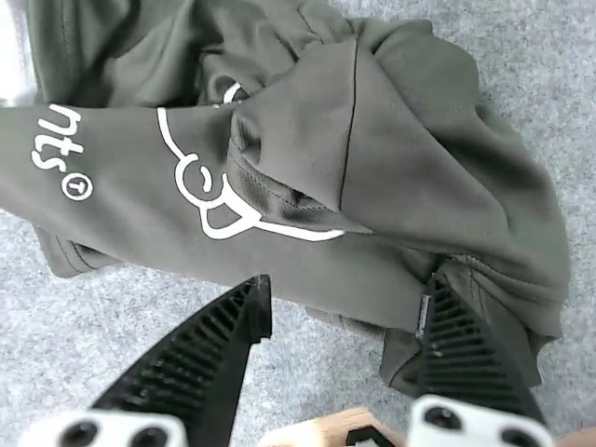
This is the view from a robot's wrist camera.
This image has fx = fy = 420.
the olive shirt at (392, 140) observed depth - 16.4 centimetres
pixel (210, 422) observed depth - 8.6 centimetres
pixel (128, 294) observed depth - 23.7 centimetres
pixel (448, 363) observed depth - 9.0 centimetres
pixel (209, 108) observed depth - 19.8 centimetres
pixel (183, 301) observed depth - 23.4 centimetres
